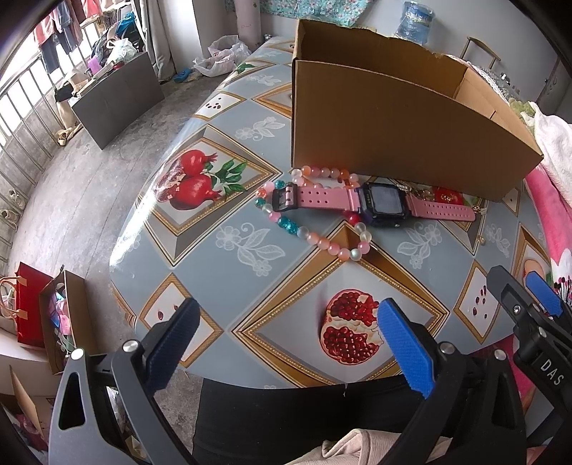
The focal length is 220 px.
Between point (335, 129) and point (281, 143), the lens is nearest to point (335, 129).
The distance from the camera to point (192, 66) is 118.9cm.
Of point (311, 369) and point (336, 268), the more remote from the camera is point (336, 268).
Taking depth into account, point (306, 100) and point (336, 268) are 14.6cm apart.
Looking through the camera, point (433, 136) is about 16.5cm away.
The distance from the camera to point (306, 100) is 15.6cm.
